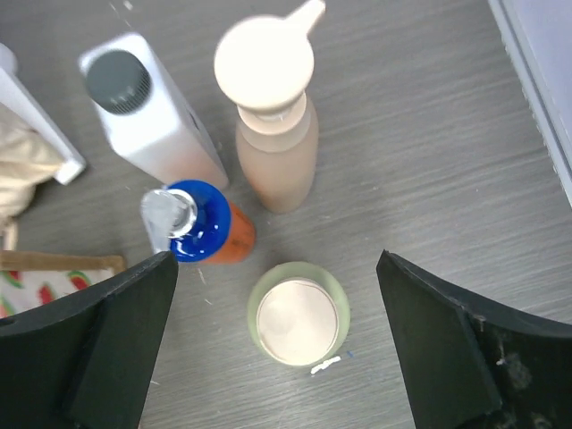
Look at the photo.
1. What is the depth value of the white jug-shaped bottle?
16.6 centimetres
